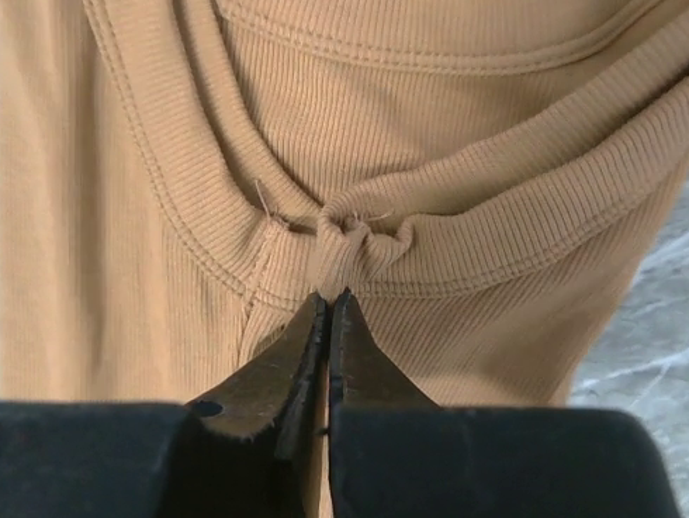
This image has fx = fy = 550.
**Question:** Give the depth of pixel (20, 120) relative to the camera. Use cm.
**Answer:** 15.0 cm

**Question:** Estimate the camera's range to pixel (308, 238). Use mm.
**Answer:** 152 mm

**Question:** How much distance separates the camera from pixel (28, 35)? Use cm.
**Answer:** 14.1 cm

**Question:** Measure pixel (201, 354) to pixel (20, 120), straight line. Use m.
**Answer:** 0.083 m

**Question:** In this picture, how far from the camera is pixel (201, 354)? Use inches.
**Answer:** 6.7 in

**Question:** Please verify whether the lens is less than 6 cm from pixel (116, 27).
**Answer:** no

